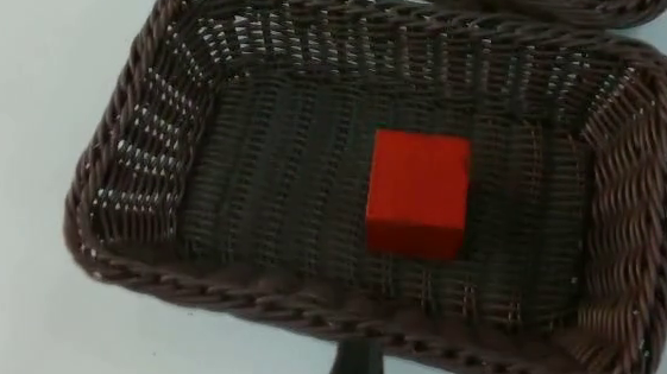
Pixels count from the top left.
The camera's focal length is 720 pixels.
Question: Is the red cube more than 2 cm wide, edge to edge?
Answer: Yes.

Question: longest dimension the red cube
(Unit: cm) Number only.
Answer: 6.8

